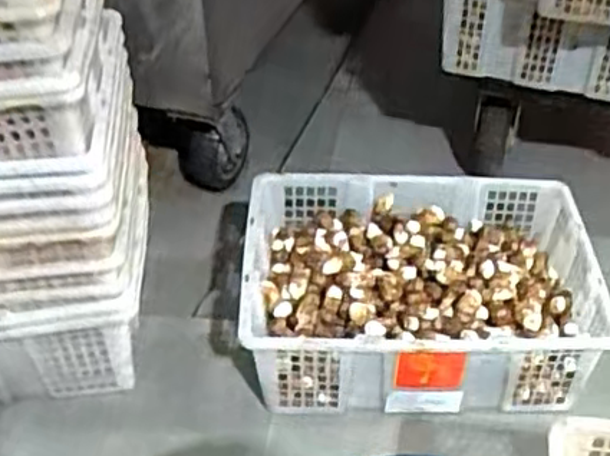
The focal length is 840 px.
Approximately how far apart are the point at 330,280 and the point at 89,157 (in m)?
0.367

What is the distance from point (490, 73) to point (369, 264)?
0.404 m

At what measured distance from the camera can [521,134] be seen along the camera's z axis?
1522 mm

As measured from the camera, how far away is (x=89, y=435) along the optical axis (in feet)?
3.733

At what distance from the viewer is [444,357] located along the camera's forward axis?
1.034m

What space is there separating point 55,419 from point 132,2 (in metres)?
0.681

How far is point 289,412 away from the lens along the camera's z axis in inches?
44.83

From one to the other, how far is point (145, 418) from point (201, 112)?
591 mm

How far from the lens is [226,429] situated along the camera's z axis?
1126mm

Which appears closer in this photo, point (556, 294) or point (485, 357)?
point (485, 357)

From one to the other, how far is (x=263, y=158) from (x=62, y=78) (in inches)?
42.12

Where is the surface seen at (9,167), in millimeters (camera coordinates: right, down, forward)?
(-311, -62, 958)

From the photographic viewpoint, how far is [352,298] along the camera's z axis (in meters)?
1.131

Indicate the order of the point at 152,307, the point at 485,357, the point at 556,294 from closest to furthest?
the point at 485,357
the point at 556,294
the point at 152,307

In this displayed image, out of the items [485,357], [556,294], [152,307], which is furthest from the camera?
[152,307]

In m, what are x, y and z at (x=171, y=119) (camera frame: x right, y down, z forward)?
(-0.231, -0.189, 1.560)

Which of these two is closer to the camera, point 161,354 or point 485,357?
point 485,357

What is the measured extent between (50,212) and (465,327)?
1.698ft

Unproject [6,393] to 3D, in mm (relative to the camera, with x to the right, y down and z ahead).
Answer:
(-389, 222, 1158)

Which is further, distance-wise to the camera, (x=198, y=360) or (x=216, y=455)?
(x=198, y=360)

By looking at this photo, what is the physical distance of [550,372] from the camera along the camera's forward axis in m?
1.053

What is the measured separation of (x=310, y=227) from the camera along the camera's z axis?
1295 millimetres

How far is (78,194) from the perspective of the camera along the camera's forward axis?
3.215 feet
